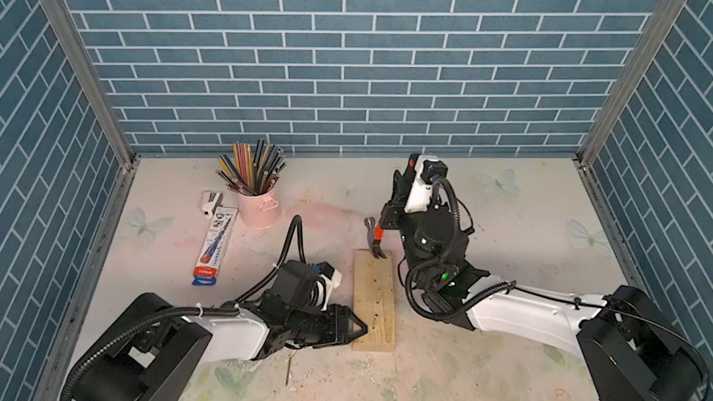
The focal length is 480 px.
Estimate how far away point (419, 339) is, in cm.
92.9
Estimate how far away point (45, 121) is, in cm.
93.3
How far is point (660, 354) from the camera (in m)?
0.49
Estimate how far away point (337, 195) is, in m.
1.15
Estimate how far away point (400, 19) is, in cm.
98.3
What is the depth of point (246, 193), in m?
0.99
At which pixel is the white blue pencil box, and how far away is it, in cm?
(207, 266), 100.9 cm
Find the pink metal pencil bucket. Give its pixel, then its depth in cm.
(258, 212), 103.2 cm
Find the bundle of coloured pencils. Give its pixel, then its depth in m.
(247, 169), 1.044 m
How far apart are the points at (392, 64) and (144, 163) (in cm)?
66.9
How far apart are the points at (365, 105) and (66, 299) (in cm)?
78.1
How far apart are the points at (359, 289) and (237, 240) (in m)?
0.30
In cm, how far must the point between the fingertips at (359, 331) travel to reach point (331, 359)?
7.5
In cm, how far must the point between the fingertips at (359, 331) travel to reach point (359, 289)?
8.5
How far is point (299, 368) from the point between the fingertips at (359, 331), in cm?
12.9
